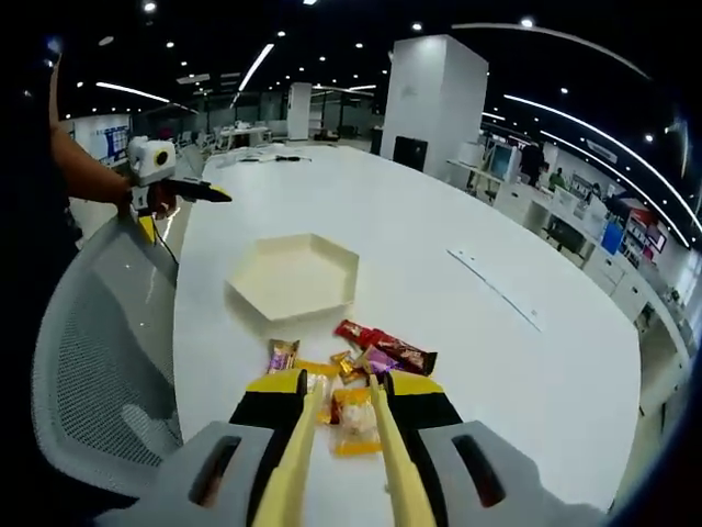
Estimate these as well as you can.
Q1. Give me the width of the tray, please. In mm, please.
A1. 209 mm

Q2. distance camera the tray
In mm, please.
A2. 391 mm

